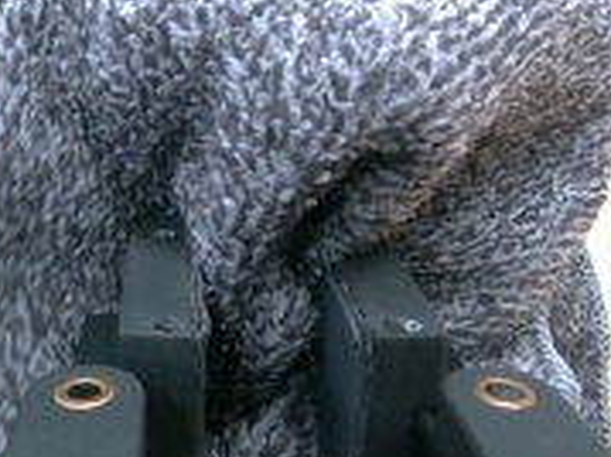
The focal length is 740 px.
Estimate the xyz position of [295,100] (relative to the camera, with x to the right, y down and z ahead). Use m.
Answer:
(-0.001, -0.013, 0.075)

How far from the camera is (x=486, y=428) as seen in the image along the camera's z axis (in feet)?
0.220

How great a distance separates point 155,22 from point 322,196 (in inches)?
1.03

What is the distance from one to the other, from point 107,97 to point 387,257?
0.119 feet

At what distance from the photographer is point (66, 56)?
0.256 ft

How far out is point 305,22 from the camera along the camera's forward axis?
75 mm

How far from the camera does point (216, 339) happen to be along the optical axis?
0.086m

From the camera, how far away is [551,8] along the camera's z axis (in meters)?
0.080

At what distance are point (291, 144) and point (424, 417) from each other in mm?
30

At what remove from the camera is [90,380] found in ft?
0.210

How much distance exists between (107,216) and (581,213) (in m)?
0.059

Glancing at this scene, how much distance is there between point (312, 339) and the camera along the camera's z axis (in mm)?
88

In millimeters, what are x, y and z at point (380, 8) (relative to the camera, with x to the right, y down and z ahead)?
(7, -22, 75)

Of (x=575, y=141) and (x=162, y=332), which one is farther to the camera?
(x=575, y=141)

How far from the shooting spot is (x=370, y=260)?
0.086 m

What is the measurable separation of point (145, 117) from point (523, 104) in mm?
41

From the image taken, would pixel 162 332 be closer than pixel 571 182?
Yes

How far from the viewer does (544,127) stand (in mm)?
92

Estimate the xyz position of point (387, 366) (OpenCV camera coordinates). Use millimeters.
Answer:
(8, 13, 74)
